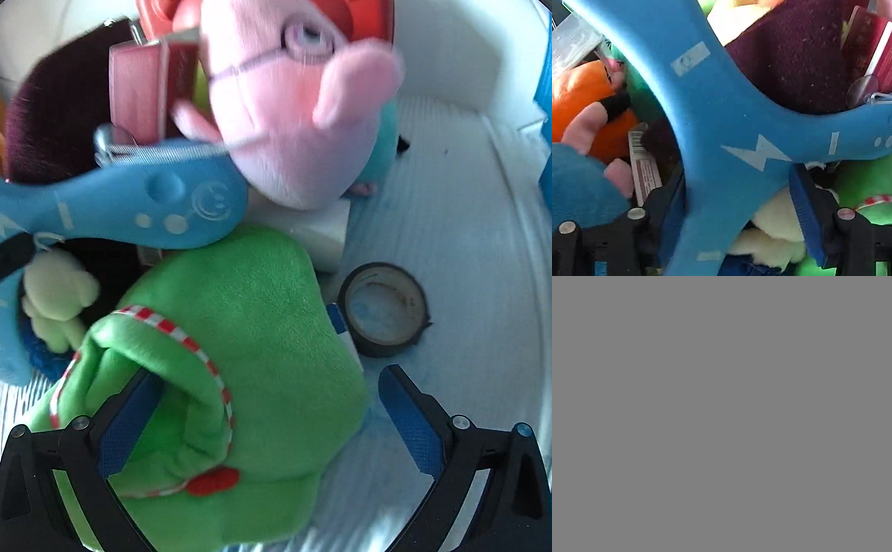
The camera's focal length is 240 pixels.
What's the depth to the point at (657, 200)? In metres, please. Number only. 0.087
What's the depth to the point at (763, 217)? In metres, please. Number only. 0.126
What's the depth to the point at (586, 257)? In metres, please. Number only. 0.064
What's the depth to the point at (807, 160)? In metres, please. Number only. 0.118
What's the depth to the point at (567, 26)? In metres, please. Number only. 0.222
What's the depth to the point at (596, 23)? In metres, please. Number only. 0.064
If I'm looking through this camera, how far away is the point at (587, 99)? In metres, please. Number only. 0.157
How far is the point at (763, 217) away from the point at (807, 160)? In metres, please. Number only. 0.040
